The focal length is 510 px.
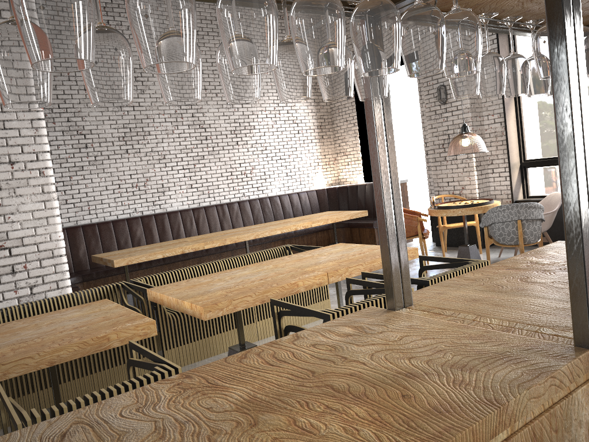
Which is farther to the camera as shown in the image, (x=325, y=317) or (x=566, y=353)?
(x=325, y=317)

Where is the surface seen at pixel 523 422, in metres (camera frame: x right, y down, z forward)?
(0.43, 0.40, 0.96)

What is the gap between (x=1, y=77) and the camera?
33.7 inches

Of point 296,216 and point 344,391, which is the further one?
point 296,216

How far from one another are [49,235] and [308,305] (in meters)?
2.46

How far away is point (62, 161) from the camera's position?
7.71 metres

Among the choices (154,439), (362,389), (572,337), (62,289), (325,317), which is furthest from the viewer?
(62,289)

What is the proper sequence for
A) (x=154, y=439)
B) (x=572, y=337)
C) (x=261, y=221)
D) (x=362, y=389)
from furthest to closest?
1. (x=261, y=221)
2. (x=572, y=337)
3. (x=362, y=389)
4. (x=154, y=439)

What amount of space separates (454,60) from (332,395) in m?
0.77

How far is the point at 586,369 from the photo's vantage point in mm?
1107

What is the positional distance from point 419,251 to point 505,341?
7.26 m

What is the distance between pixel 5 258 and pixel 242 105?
608 centimetres

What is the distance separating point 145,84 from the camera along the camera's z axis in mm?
8479

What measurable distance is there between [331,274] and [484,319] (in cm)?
235

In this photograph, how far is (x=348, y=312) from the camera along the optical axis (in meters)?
2.83

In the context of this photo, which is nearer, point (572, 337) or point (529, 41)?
point (572, 337)

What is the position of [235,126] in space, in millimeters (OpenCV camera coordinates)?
(-1095, -1554, 9475)

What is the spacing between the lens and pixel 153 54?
715mm

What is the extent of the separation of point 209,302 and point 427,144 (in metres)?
6.57

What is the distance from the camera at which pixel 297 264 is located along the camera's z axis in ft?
13.8

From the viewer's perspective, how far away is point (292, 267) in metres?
4.08

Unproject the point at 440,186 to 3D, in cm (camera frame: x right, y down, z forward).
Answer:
(240, -39, 839)

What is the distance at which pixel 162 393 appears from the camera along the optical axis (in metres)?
1.17
